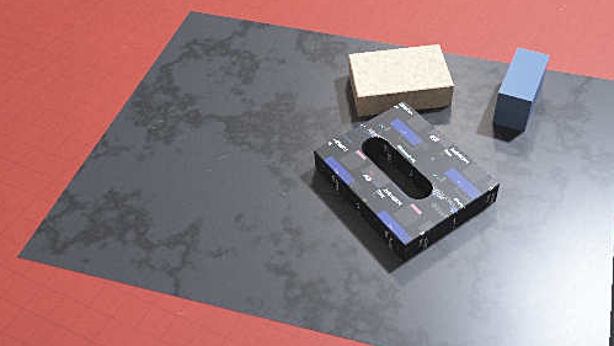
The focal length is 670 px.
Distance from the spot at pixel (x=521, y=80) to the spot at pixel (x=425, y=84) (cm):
7.4
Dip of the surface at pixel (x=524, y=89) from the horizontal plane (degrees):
0
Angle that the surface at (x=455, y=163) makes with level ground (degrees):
0
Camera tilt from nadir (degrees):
41
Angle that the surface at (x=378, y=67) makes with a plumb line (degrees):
90
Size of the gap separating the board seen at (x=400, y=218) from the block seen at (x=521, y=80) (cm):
5.3
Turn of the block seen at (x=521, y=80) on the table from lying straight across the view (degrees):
64
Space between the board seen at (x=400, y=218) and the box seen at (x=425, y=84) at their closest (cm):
0.8
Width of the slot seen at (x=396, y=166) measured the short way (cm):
2.1
